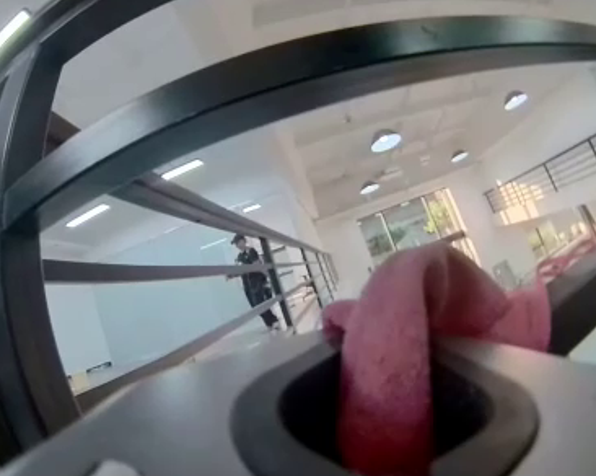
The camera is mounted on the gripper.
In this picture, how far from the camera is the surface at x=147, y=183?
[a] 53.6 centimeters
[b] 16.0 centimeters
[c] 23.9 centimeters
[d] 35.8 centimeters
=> a
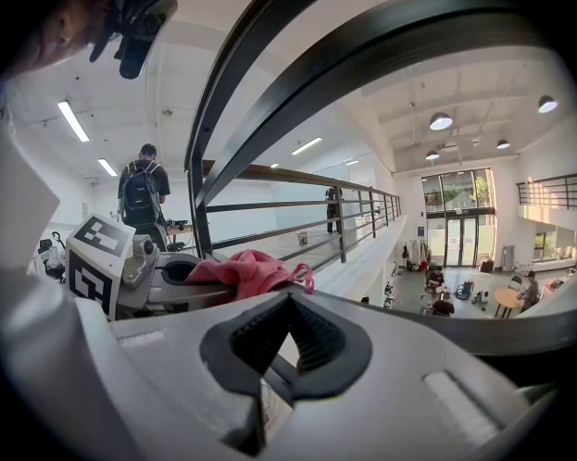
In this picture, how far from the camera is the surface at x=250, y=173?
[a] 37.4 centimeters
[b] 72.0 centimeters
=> b
